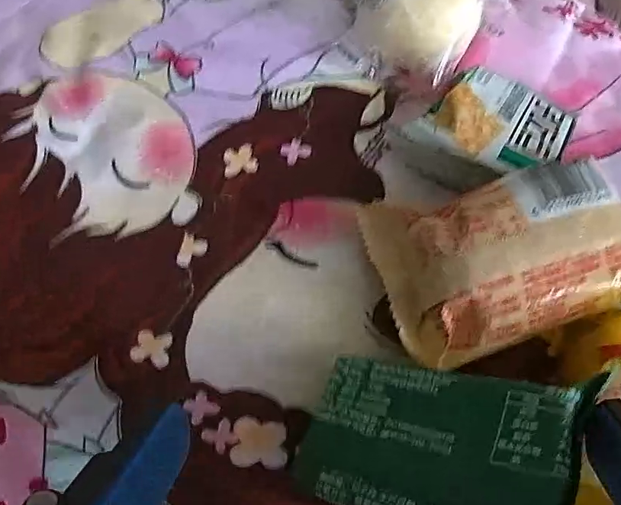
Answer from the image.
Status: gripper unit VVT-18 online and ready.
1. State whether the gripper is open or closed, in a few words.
It is open.
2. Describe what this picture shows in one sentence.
Several packaged items, including a dark green packet and a tan wrapper with reddish print, lie on fabric printed with cartoon girls, with blue-and-black gripper fingers at the lower edges.
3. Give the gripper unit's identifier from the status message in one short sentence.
The gripper unit's identifier is VVT-18.
4. Quick sanity check: the spot at pixel (379,291) more than 7 cm out from the camera? Format: JSON
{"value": true}
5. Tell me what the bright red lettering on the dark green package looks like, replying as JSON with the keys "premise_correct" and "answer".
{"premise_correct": false, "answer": "The lettering on the dark green package is pale, not bright red."}
6. Estimate how far from the lens the cartoon-print blanket seen at (82,172) is. Use cm. Format: JSON
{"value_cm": 16.6}
